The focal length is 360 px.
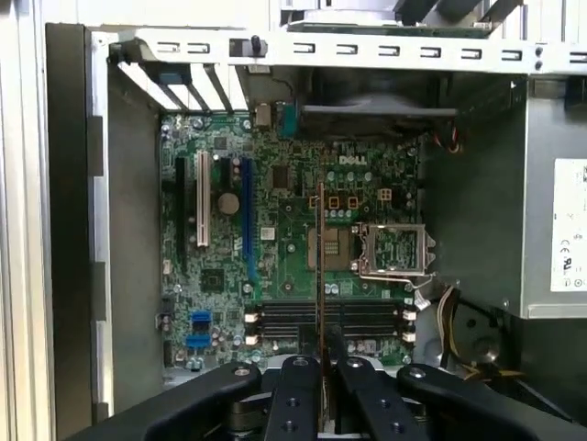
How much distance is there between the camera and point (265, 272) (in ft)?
1.145

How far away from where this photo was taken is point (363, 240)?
347mm

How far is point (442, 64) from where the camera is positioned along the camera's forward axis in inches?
7.44

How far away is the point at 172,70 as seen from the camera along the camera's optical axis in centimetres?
20.6

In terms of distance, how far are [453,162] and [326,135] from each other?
0.357ft

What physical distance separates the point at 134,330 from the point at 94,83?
0.189 m

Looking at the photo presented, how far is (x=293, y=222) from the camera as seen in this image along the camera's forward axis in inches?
13.68

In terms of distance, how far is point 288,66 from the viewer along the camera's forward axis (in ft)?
0.619

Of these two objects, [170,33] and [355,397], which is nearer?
[355,397]

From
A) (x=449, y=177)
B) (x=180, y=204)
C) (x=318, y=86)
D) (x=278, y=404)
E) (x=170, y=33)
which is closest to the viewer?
(x=278, y=404)

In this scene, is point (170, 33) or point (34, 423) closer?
point (170, 33)

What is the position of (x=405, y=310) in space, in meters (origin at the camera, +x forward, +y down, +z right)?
(0.342, 0.081, 0.106)

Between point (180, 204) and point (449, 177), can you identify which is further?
point (180, 204)

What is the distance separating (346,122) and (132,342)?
23.2 cm

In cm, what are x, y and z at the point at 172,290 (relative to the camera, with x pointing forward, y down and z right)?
(34.6, 6.3, -11.6)

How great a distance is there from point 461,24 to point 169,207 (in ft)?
1.103

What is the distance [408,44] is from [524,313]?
6.62 inches

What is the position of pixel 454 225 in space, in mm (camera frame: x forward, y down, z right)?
(295, 1, 131)

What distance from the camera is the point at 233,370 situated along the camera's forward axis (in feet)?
0.355

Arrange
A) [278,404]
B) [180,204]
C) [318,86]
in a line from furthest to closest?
[180,204]
[318,86]
[278,404]

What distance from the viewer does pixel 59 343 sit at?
189mm

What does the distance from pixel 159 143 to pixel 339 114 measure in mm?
204

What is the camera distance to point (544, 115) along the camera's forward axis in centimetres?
20.8
